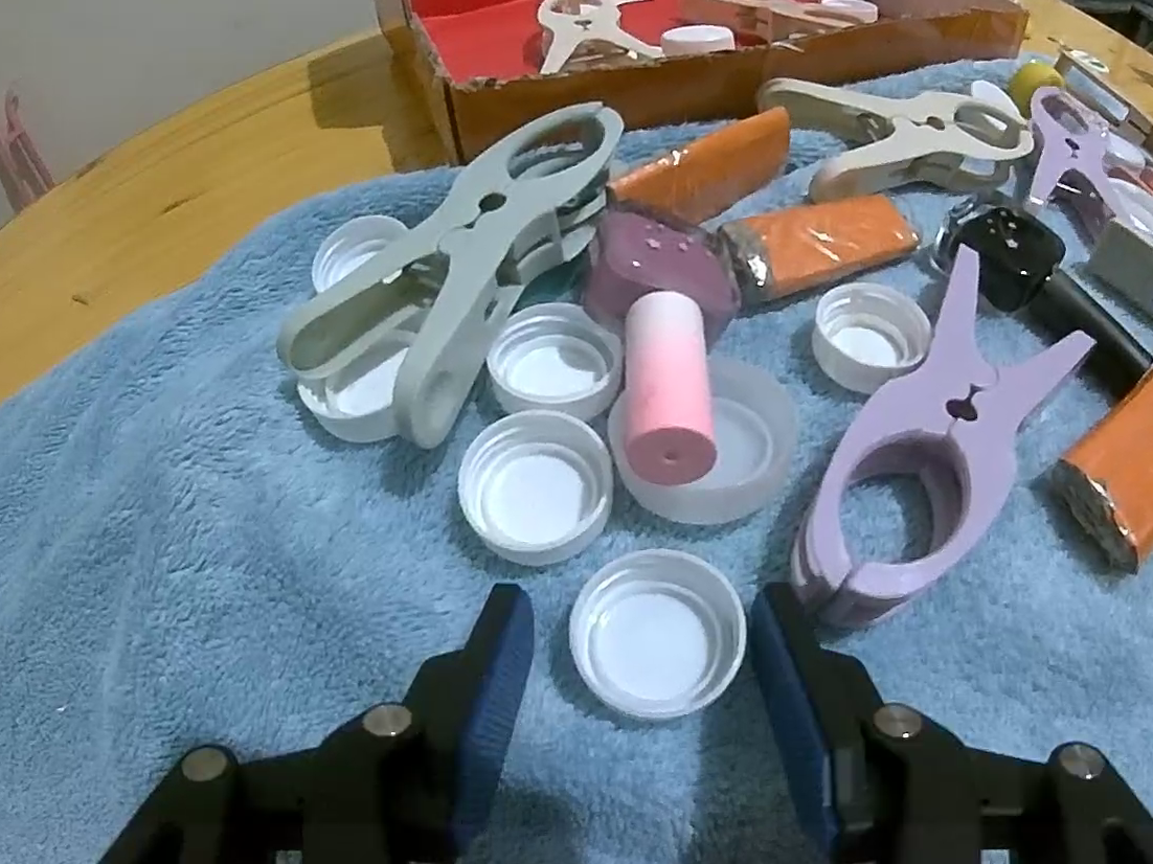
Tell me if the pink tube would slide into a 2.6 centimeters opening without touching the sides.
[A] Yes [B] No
A
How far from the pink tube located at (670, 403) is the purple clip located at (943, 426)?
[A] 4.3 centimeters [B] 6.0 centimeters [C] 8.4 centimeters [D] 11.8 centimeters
B
